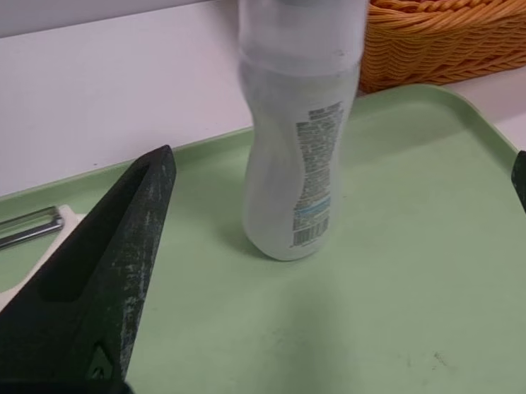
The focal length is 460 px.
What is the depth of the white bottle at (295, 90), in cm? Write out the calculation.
Physical span: about 4.0 cm
Edge pixels: (242, 90), (356, 90)
Apparent span = 356 - 242 = 114 px
Distance = focal length * physical span / apparent span = 460 * 4.0 / 114 = 16.1 cm
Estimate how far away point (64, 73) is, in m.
0.309
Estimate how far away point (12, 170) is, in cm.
25.2
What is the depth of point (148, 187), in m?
0.102
